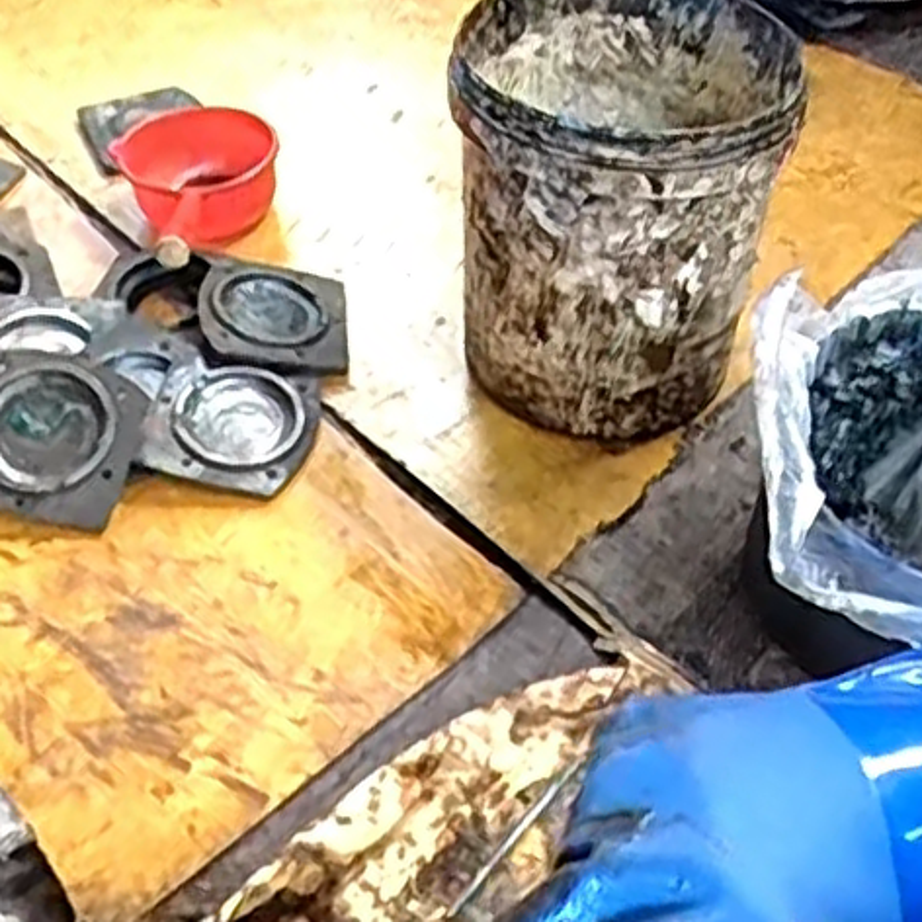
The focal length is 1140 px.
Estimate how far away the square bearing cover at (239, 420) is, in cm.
105.3
